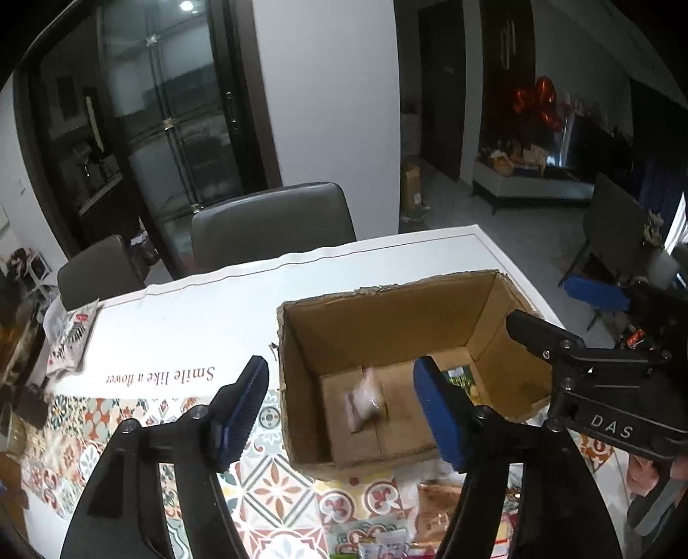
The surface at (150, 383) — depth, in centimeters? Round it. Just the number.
34
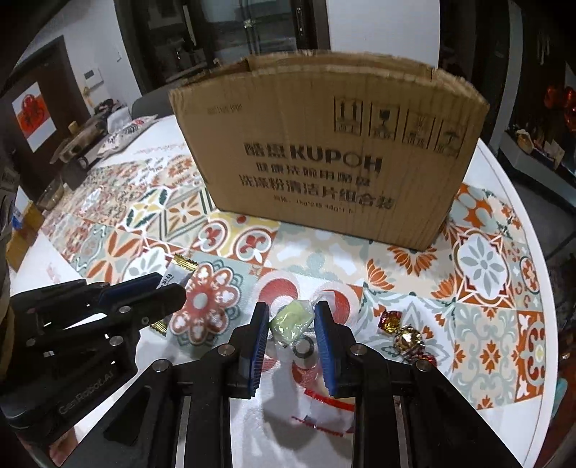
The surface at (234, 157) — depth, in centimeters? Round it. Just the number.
17
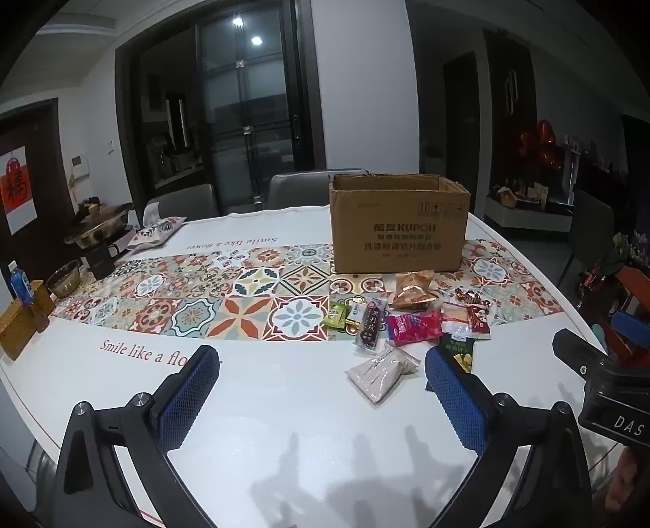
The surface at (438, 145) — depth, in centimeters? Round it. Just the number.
306
